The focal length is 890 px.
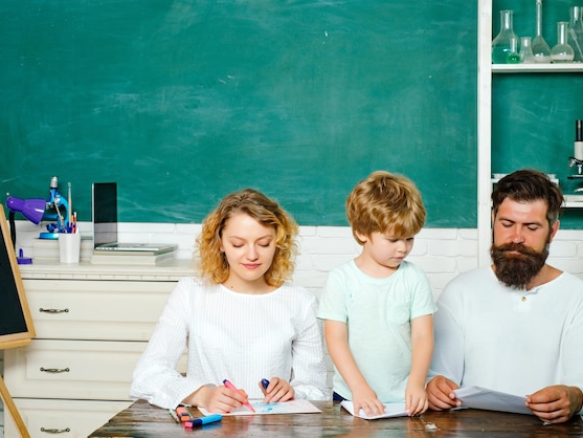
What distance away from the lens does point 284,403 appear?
7.07 ft

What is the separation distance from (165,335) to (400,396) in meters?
0.64

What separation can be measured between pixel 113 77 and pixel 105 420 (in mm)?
1505

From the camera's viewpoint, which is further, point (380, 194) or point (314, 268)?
point (314, 268)

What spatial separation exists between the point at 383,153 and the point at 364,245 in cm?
165

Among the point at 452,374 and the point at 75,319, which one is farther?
the point at 75,319

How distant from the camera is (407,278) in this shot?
2238 mm

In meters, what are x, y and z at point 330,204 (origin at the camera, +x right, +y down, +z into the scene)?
(0.17, -0.06, 3.89)

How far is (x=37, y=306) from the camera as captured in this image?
359 cm

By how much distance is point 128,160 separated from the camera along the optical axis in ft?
13.1

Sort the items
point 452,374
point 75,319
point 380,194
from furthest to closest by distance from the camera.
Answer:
point 75,319 > point 452,374 > point 380,194

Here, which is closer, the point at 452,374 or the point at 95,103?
the point at 452,374

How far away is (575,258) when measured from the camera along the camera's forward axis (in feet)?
12.5

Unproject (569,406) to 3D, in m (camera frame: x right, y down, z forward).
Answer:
(0.64, 0.43, 2.04)

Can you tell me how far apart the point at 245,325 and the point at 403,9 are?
1.92m

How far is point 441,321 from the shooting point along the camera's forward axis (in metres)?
2.64

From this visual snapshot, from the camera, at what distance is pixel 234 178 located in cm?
393

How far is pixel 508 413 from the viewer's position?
6.79 ft

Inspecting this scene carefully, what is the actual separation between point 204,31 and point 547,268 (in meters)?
2.00

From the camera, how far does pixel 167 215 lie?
3.97 metres

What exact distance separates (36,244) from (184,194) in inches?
26.6

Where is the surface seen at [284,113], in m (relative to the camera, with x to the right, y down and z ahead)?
(-0.03, -0.46, 3.90)

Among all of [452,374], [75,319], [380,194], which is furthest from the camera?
[75,319]
